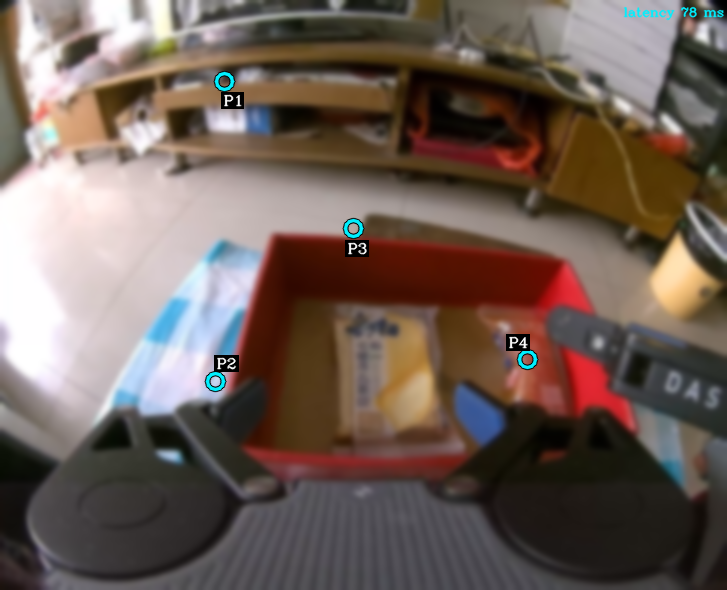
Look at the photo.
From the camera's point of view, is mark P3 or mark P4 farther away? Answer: Between mark P4 and mark P3, the object deeper in the scene is mark P3.
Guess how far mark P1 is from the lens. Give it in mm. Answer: Relative to the camera, mark P1 sits at a depth of 699 mm.
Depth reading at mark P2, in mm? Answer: From where the picture was taken, mark P2 is about 258 mm away.
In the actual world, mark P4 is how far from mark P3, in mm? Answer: The actual distance between mark P4 and mark P3 is close to 607 mm.
